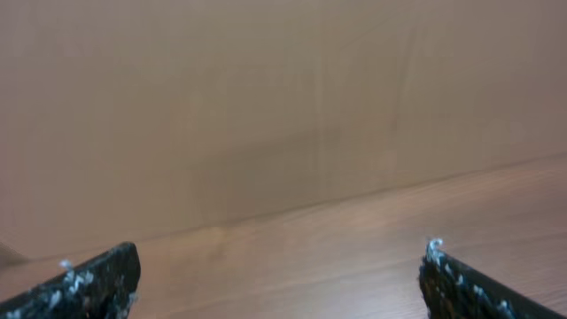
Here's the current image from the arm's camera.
Question: What's the depth to the point at x=547, y=124?
Answer: roughly 57.3 centimetres

Question: From the camera, how far is the point at x=223, y=200?
Answer: roughly 59.7 centimetres

Question: Camera distance of the point at x=262, y=32?
Answer: roughly 37.6 centimetres

